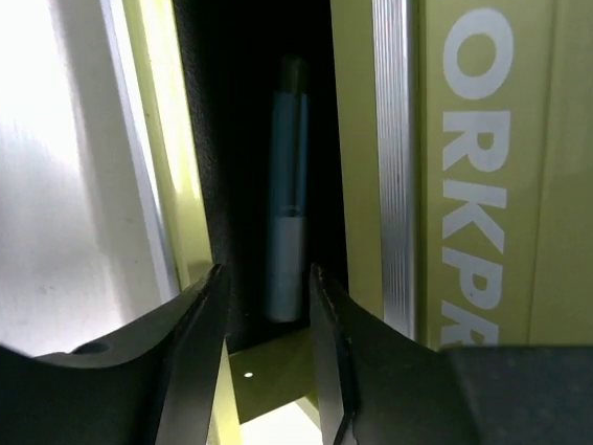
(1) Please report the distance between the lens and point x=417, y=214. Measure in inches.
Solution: The camera is 4 inches from point x=417, y=214.
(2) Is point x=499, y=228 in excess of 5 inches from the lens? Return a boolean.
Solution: false
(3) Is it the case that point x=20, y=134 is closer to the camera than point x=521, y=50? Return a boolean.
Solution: false
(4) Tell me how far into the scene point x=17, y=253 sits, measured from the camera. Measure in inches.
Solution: Around 7 inches.
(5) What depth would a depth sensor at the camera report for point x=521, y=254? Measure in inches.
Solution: 4 inches or so.
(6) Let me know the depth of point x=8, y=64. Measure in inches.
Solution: Around 7 inches.
